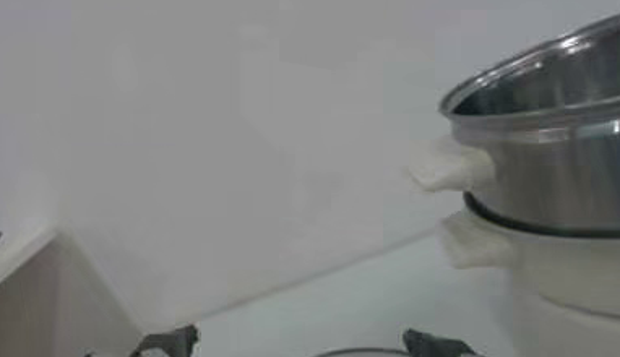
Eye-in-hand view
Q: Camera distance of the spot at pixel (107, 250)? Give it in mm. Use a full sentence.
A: The camera sees the spot at pixel (107, 250) at a depth of 723 mm.
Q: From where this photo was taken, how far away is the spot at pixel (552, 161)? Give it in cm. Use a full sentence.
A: Along the camera's viewing axis, the spot at pixel (552, 161) is 30.3 cm out.
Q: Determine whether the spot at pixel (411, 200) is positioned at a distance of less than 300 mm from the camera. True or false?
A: False.
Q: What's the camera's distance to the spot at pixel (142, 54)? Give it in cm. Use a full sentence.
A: The estimated depth of the spot at pixel (142, 54) from the camera is 66.3 cm.
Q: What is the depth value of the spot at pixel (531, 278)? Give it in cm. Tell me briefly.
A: The depth of the spot at pixel (531, 278) is 36.1 cm.
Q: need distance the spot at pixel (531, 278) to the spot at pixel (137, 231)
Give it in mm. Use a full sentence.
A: The distance of the spot at pixel (531, 278) from the spot at pixel (137, 231) is about 524 mm.
